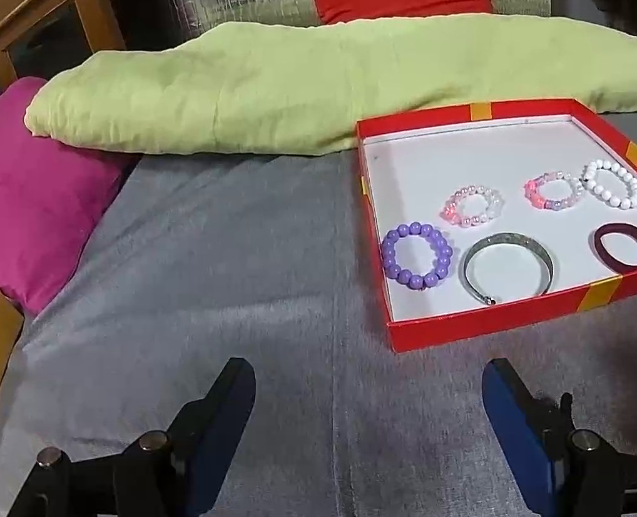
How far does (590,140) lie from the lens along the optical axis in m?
0.324

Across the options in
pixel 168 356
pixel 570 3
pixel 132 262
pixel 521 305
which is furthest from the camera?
pixel 570 3

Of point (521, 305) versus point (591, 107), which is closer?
point (521, 305)

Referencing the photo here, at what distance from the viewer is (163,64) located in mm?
425

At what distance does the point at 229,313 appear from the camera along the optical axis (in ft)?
0.922

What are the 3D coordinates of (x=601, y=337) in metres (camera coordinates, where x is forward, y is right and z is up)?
(0.184, 0.171, -0.049)

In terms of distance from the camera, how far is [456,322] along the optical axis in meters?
0.203

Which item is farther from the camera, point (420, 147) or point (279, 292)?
point (420, 147)

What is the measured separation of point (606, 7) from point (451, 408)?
1182mm

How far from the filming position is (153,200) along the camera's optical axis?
432mm

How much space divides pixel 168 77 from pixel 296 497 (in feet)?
1.449

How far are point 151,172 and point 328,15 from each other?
606mm

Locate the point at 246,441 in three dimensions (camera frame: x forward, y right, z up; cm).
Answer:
(20.5, -4.4, -10.6)

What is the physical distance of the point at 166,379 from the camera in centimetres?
25.1

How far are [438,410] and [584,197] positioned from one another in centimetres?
22.2

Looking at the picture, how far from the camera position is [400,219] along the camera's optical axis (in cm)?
30.4

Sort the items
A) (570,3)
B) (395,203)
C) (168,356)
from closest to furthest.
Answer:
(168,356), (395,203), (570,3)

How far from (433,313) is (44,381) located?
13.71 inches

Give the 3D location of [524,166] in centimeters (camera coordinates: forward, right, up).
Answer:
(31.3, 18.9, 8.7)

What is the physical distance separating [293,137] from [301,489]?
1.119 ft

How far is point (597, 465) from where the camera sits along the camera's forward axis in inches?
2.16

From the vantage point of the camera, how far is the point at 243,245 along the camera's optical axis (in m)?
0.336
